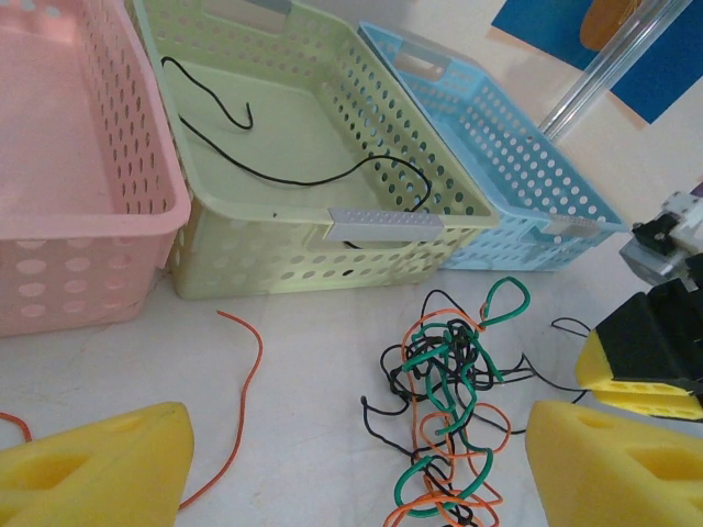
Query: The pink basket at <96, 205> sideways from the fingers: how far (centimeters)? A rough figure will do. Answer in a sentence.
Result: The off-center distance of the pink basket at <96, 205> from the gripper centerline is 15 cm to the left.
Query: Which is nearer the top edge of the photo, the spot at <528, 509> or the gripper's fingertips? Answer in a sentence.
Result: The gripper's fingertips are nearer the top of the photo than the spot at <528, 509>.
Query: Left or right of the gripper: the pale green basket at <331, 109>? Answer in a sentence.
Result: The side of the gripper that the pale green basket at <331, 109> is on is the left.
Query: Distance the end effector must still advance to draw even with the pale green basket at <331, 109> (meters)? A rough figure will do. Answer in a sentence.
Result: Projected onto the approach axis, the distance from the fingertips to the pale green basket at <331, 109> comes to 0.41 m.
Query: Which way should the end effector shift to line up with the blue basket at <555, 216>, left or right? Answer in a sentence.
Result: Relative to the gripper, the blue basket at <555, 216> is on the right.
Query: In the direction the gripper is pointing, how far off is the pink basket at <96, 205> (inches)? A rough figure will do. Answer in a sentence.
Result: Moving straight along its axis, the tool tip reaches the level of the pink basket at <96, 205> after 7 in.
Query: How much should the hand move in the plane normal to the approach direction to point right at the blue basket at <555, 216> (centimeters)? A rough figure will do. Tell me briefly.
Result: You'd move 16 cm to the right and 4 cm down.
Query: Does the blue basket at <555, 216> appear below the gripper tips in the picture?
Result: No.
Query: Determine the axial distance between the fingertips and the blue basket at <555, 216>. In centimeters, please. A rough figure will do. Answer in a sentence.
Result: Along the tool axis, the blue basket at <555, 216> sits beyond the tool tip by 26 cm.
